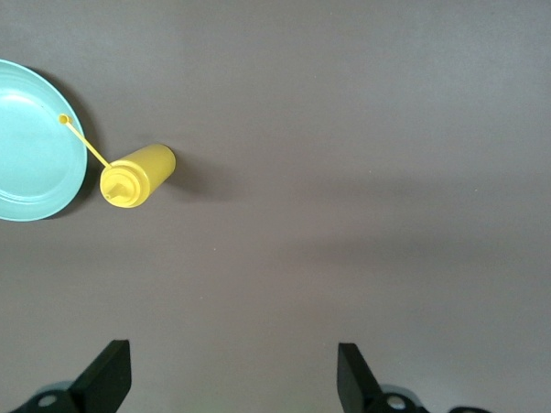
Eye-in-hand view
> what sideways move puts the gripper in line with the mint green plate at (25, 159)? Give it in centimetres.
For the mint green plate at (25, 159): 29.6 cm left.
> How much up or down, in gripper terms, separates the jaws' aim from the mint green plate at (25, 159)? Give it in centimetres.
Shift 10.5 cm up to line up.
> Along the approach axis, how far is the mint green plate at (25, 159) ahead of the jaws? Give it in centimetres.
Estimated 31.5 cm.
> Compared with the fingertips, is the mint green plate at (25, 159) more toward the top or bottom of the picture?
The mint green plate at (25, 159) is nearer the top of the picture than the fingertips.
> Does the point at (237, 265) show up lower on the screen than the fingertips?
No.
